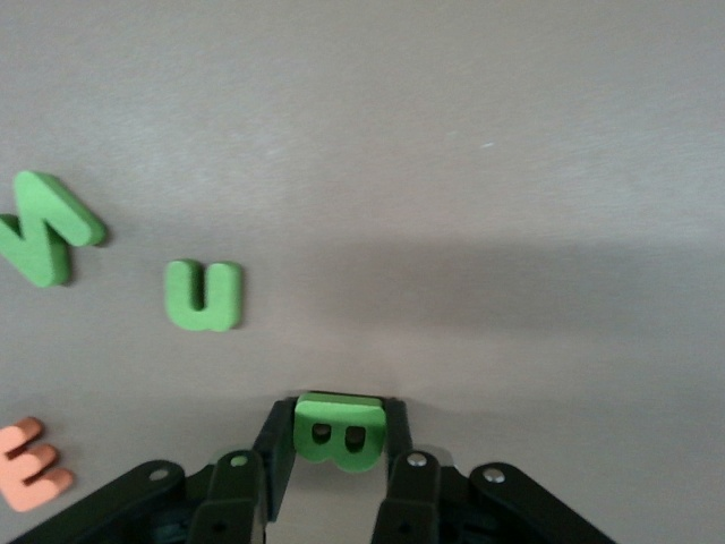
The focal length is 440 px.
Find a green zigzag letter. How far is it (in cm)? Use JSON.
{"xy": [44, 240], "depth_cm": 14.9}
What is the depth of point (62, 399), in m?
0.166
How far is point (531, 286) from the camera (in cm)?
15.3
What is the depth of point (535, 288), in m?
0.153
